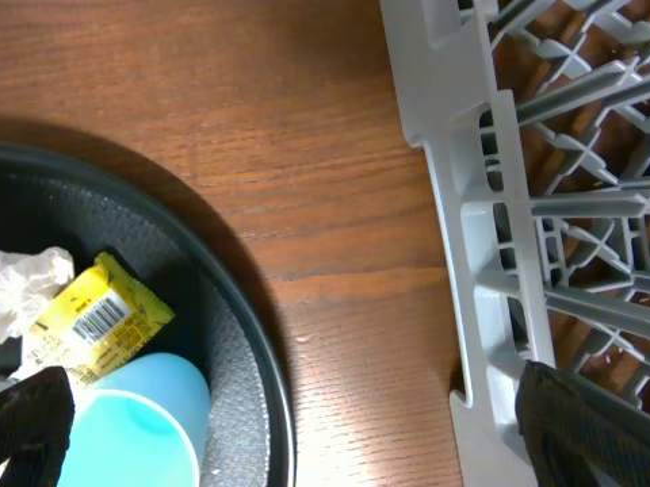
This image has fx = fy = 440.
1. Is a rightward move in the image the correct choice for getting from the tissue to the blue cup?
Yes.
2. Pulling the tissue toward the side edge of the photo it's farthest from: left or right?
Right.
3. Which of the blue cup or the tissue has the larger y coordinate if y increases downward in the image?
The blue cup.
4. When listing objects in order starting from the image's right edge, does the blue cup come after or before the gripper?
After.
